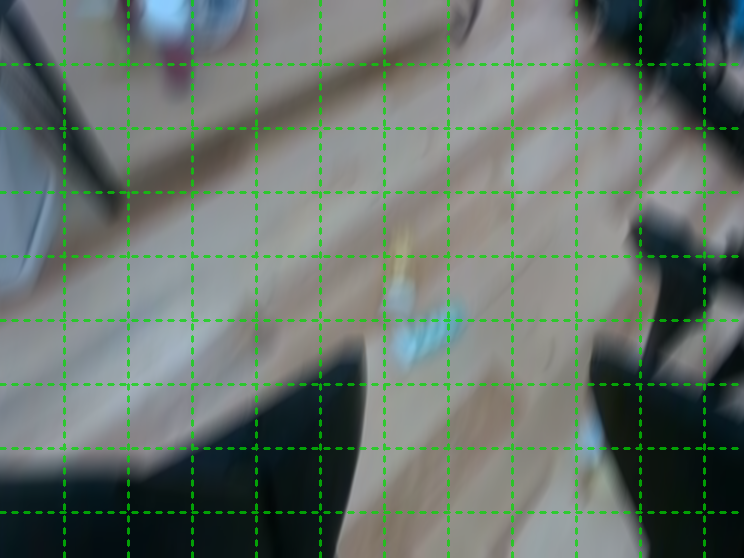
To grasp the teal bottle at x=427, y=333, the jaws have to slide left.
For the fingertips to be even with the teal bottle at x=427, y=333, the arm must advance 27.8 centimetres.
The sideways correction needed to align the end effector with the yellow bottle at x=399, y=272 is 3.9 centimetres to the left.
